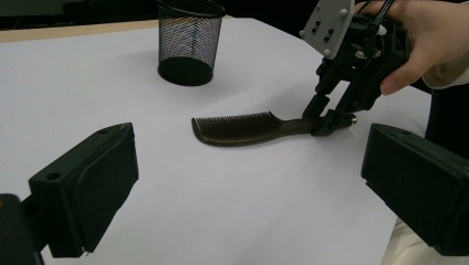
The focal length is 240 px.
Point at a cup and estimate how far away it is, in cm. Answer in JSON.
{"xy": [189, 18], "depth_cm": 27.9}
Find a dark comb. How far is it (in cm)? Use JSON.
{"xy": [249, 129], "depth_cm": 28.2}
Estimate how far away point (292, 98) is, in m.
0.376
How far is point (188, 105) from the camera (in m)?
0.307
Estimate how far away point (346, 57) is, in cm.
22.9
